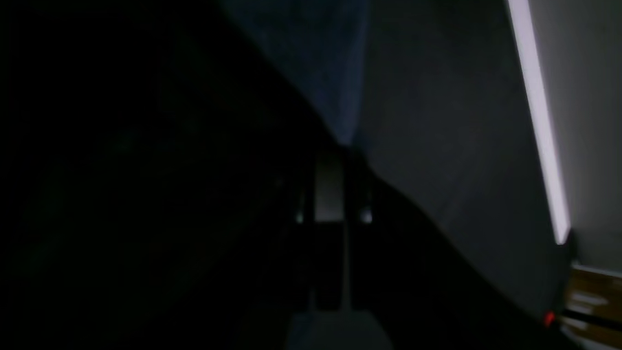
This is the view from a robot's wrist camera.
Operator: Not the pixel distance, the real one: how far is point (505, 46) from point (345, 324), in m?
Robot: approximately 0.35 meters
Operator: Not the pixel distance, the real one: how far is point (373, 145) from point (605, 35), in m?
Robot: approximately 0.36 meters
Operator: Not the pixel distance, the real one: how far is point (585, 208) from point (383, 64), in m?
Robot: approximately 0.51 meters
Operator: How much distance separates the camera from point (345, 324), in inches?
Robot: approximately 10 inches
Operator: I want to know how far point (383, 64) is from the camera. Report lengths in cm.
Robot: approximately 26 centimeters
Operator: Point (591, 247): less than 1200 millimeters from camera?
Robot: yes
